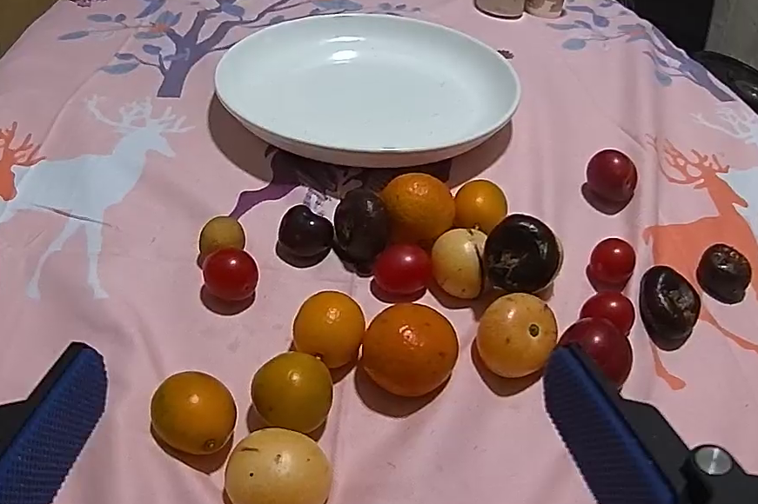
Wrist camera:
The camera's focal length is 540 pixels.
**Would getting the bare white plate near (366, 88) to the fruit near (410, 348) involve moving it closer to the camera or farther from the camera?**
closer

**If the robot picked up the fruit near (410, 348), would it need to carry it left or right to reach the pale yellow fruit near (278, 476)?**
left

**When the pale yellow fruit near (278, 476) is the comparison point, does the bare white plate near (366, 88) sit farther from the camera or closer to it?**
farther

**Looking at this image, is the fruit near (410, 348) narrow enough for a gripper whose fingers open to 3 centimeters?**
no

